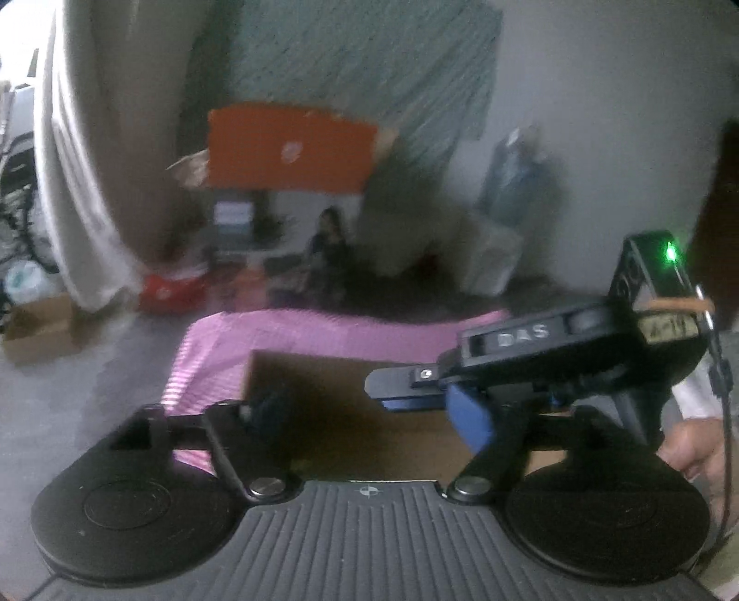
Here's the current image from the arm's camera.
Estimate how far from the lens the spot at pixel (391,47) is. (Unit: meters)
Answer:
1.183
i need the depth for the spot at pixel (559,282)
(Unit: meters)
Answer:
1.989
what is the distance from camera to the spot at pixel (277,41) minus the distance to the spot at pixel (482,337)
(Unit: meters)
Answer:
0.954
is the camera less than 0.076 meters away from the spot at pixel (557,344)
Yes or no?
Answer:
no
